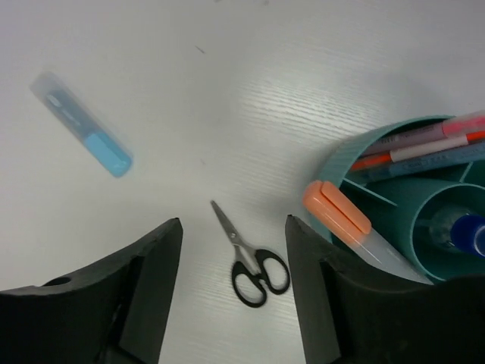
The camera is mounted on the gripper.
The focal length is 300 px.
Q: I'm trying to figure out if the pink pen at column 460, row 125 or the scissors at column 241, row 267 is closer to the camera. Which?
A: The nearer one is the pink pen.
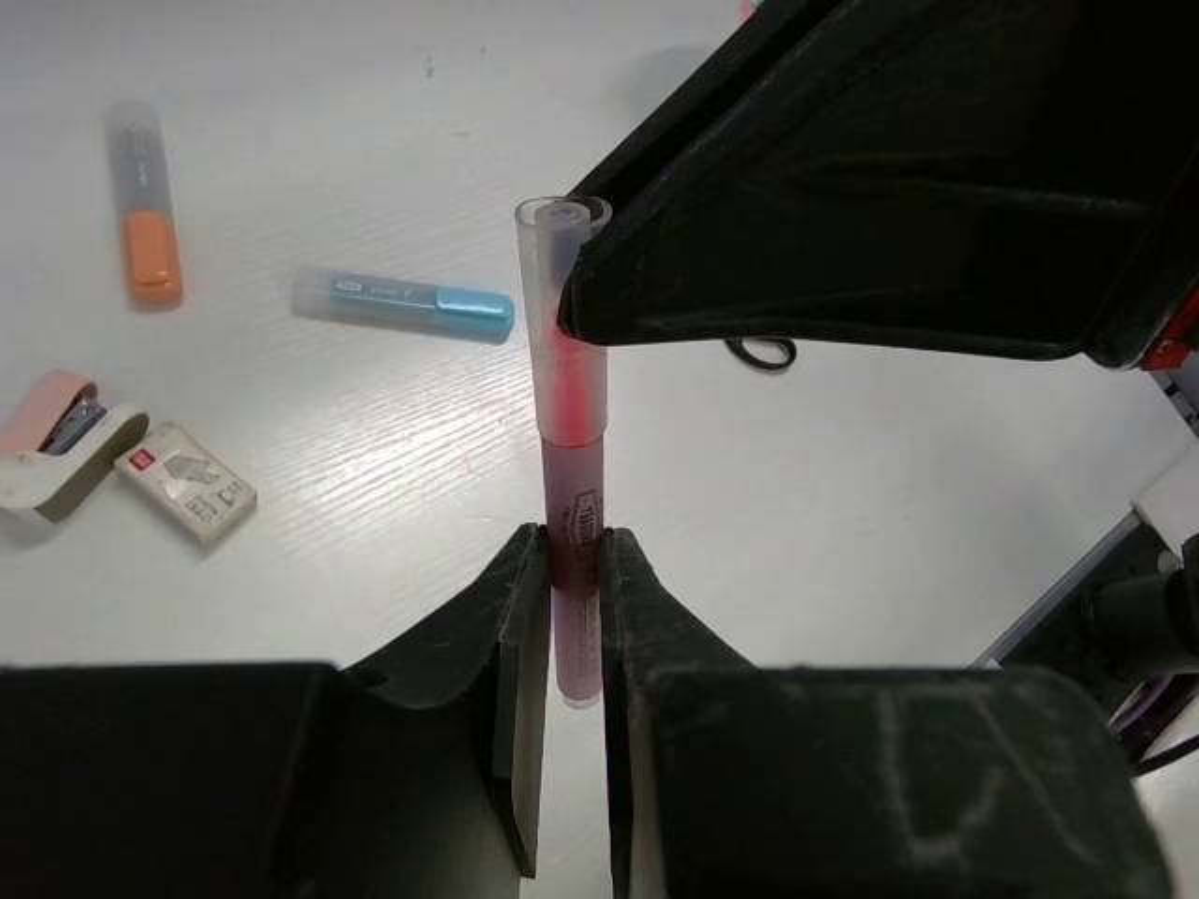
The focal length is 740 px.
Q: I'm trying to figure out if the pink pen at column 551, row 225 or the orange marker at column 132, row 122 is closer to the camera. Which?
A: The nearer one is the pink pen.
